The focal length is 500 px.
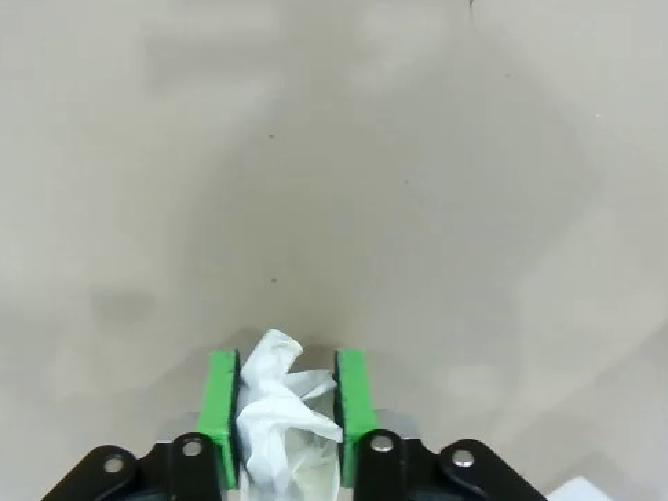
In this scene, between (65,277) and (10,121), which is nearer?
(10,121)

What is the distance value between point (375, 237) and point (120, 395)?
0.110 m

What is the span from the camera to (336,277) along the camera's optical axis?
15.0cm

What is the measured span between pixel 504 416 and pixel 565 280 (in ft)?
0.204

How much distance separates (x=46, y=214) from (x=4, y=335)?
2.26 inches

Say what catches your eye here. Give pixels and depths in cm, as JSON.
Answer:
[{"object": "small white crumpled paper wad", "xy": [274, 425], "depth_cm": 12.0}]

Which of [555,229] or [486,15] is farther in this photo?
[555,229]

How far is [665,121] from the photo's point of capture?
130mm

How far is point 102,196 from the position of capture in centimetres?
13.5

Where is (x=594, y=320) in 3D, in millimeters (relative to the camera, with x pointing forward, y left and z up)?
(163, -94, -24)

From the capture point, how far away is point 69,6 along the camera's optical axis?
0.360ft

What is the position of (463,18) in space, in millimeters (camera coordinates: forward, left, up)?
(117, -33, 60)

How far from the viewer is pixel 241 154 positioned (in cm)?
13.2

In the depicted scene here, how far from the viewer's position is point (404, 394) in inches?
6.80

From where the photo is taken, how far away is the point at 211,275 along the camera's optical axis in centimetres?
14.8

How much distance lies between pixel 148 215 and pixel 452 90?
0.092m

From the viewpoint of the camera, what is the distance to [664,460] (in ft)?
0.683
